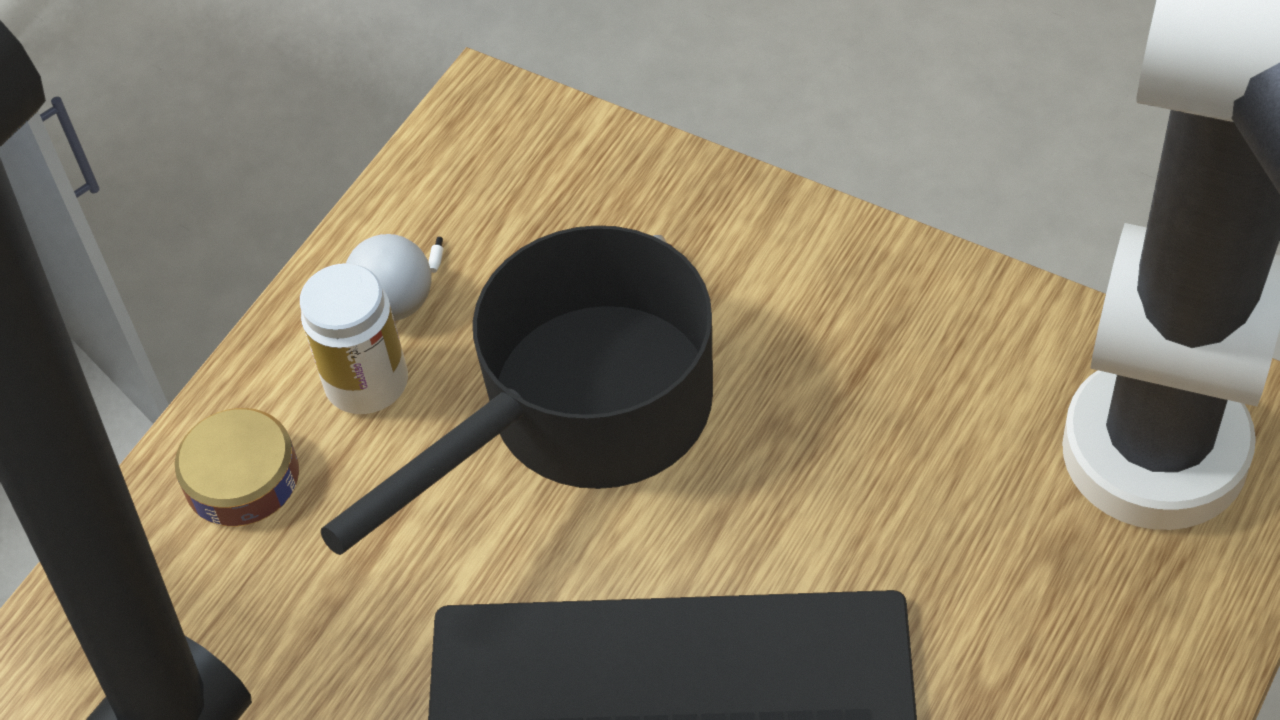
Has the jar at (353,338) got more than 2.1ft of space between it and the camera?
yes
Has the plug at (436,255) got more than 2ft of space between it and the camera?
yes
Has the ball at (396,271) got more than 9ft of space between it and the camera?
no
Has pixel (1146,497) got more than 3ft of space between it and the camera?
yes
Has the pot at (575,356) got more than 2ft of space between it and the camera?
yes
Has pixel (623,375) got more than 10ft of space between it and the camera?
no
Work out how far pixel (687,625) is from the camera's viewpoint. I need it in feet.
4.6
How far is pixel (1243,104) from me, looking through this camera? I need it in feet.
3.2
